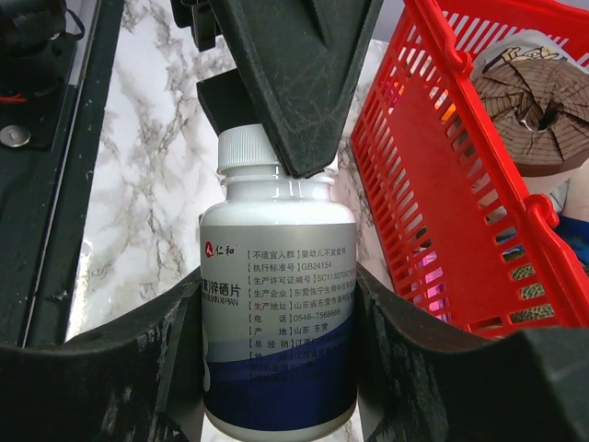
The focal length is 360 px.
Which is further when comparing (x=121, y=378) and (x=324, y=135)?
(x=324, y=135)

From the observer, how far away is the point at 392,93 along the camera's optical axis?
0.434 metres

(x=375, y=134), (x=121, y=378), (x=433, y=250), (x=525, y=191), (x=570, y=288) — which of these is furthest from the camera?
(x=375, y=134)

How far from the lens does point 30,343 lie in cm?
33.0

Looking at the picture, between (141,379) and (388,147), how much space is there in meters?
0.426

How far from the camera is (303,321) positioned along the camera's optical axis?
9.6cm

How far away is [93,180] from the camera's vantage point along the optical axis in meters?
0.417

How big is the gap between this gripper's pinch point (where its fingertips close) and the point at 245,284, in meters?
0.053

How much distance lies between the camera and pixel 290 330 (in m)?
0.096

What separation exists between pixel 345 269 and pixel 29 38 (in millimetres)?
435

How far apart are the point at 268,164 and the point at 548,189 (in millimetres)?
350

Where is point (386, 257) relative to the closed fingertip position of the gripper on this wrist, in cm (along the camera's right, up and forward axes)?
(12.5, -2.6, 32.8)

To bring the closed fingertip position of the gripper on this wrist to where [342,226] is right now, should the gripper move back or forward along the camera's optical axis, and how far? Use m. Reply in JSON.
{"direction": "back", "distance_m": 0.045}

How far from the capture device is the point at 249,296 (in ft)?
0.315

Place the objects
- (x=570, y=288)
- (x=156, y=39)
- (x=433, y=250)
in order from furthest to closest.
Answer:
1. (x=156, y=39)
2. (x=433, y=250)
3. (x=570, y=288)

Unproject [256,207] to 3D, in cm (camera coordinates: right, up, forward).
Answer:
(-1.1, 0.4, 9.8)

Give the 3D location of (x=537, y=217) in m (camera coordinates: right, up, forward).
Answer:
(0.162, 0.003, 0.241)

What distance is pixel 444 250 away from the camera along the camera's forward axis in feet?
1.172

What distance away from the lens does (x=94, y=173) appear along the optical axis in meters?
0.420

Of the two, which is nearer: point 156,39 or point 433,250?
point 433,250

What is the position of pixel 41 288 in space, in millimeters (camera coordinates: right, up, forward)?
(-252, -65, 352)

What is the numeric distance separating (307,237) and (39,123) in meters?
0.466

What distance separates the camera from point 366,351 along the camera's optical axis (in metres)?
0.105

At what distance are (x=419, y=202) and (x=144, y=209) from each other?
1.023 ft

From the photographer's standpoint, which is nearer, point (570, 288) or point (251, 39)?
point (251, 39)

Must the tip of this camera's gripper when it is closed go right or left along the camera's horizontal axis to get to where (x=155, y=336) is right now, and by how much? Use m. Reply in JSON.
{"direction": "left", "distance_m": 0.026}

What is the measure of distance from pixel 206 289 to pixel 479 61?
0.513m
